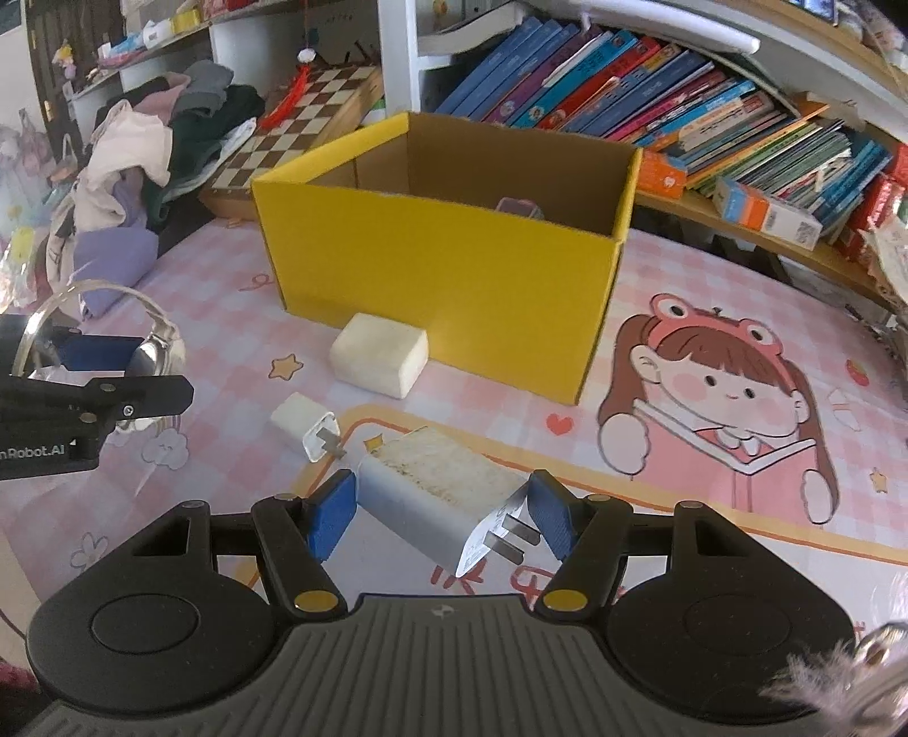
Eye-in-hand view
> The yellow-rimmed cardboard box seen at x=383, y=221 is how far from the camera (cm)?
About 22 centimeters from the camera.
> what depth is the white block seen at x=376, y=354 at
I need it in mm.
Maybe 257 millimeters.
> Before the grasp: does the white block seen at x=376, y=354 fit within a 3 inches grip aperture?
yes
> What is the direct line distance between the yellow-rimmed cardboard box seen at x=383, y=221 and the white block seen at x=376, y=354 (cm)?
roughly 8 centimeters
